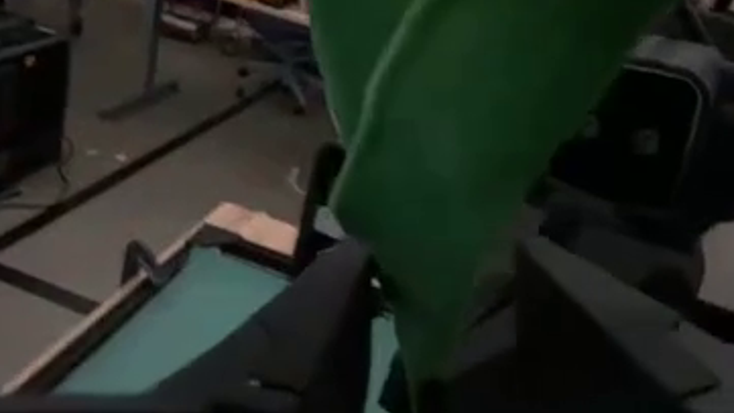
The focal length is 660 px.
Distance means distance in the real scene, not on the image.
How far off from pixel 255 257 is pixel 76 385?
0.307 meters

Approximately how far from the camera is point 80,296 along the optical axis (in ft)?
6.937

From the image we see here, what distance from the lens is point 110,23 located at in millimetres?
4558

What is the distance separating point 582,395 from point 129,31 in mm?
4906

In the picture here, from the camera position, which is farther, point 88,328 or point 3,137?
point 3,137

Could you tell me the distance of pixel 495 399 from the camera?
0.130 meters

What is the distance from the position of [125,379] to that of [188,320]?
0.377 ft

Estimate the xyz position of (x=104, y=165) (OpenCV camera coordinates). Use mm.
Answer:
(-1129, -179, 2867)

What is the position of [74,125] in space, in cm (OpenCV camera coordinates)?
(-137.8, -38.7, 312.1)

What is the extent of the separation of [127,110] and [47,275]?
1.449 meters

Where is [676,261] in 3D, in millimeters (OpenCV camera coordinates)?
(84, 15, 178)

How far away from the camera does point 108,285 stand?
2.196 metres

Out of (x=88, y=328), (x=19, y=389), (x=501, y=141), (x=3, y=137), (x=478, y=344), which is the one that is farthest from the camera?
(x=3, y=137)

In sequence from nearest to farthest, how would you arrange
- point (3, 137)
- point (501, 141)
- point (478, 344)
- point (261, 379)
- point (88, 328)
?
point (261, 379)
point (501, 141)
point (478, 344)
point (88, 328)
point (3, 137)

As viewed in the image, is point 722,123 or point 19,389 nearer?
point 722,123

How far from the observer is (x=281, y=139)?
141.14 inches

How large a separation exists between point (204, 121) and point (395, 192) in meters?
3.595

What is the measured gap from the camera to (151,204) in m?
2.683

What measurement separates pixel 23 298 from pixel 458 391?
86.77 inches

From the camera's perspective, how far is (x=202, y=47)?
15.188 feet

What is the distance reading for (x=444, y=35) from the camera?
77 millimetres

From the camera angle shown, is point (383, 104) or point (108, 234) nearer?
point (383, 104)

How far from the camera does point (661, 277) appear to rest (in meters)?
0.167
